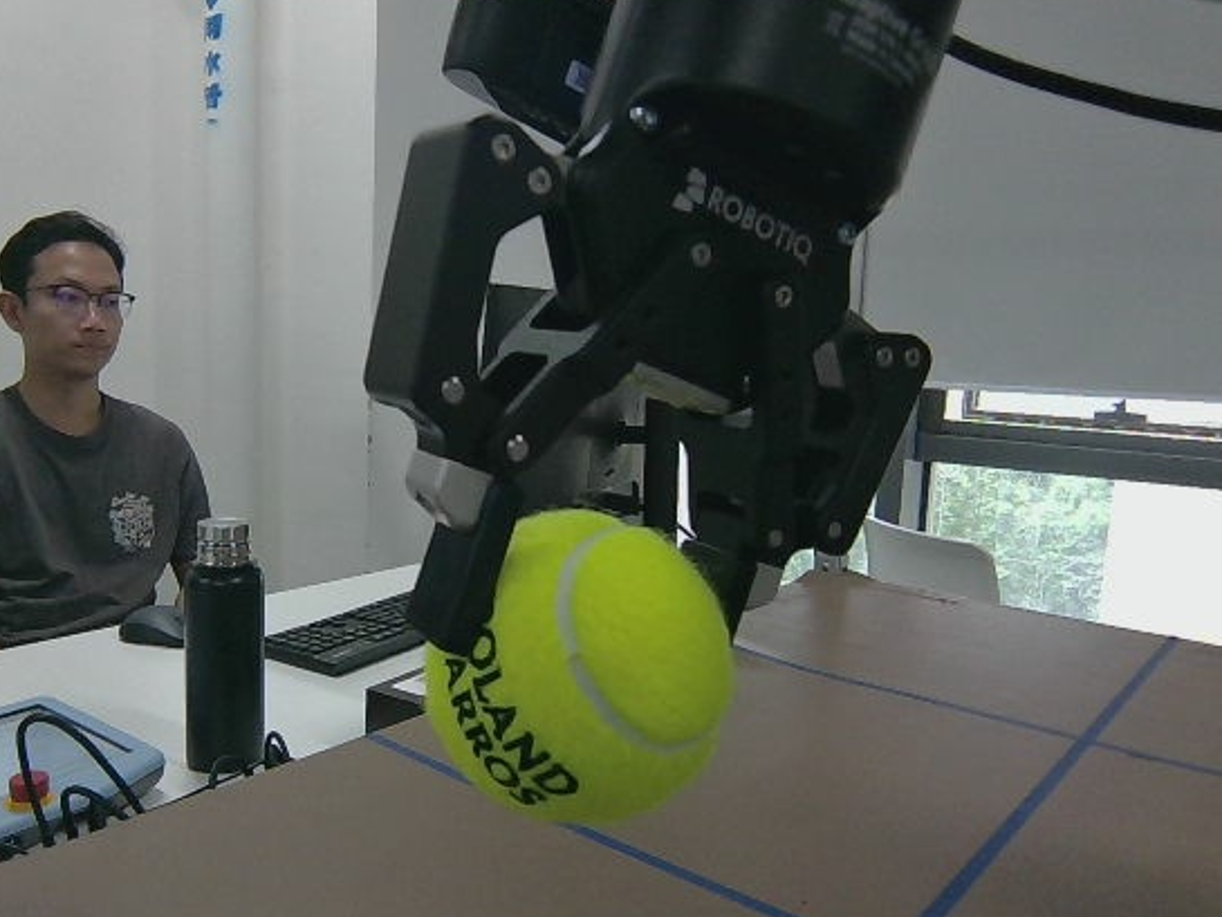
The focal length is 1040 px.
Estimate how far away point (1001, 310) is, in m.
2.224
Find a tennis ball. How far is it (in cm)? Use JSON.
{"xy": [581, 711], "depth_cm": 19.6}
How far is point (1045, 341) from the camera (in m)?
2.179
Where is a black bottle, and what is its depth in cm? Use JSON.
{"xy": [223, 584], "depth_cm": 92.0}
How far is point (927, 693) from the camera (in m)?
0.904
